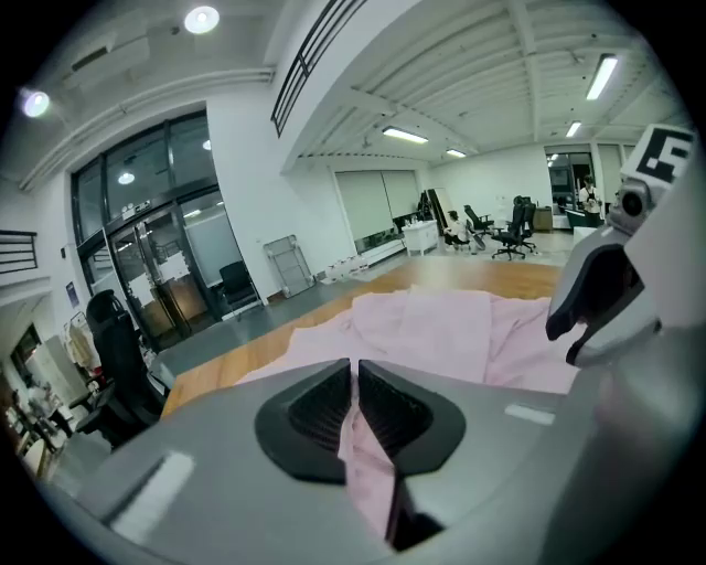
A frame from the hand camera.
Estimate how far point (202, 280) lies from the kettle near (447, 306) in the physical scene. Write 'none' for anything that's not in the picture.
none

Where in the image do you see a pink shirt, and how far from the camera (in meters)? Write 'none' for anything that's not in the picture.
(440, 331), 0.27 meters

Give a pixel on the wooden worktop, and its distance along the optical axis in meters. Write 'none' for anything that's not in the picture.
(215, 374), 0.30 meters

